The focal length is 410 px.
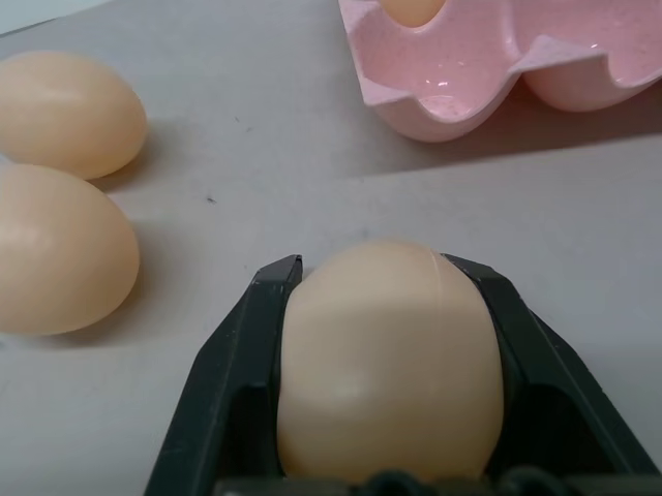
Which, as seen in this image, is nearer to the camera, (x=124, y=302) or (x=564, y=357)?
(x=564, y=357)

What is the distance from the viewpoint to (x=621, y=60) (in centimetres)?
11.4

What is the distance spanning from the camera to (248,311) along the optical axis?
7.7 centimetres

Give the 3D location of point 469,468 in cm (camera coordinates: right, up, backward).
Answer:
(2.1, -3.3, -6.1)

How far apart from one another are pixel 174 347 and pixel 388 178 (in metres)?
0.076

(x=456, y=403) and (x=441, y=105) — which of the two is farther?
(x=441, y=105)

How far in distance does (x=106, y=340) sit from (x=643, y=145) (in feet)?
0.523

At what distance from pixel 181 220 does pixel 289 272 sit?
0.045 meters

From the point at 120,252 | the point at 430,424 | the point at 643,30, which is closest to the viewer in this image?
the point at 430,424

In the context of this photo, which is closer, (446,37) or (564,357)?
(564,357)

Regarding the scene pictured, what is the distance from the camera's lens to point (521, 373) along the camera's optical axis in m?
0.063

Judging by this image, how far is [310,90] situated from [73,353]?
11.6 centimetres

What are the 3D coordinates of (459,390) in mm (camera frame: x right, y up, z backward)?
(19, -21, -61)

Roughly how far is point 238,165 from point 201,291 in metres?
0.048

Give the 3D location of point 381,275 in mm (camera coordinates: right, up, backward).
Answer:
(8, -4, -70)

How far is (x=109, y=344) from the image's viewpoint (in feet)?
0.326

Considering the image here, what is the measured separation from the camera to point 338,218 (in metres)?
0.116

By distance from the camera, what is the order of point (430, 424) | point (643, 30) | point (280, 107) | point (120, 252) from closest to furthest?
1. point (430, 424)
2. point (120, 252)
3. point (643, 30)
4. point (280, 107)

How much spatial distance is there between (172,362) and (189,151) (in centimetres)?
7.7

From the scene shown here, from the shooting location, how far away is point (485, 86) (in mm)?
118

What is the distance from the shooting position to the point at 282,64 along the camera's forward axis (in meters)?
0.165

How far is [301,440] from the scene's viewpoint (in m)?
0.061

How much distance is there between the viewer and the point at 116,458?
0.084m
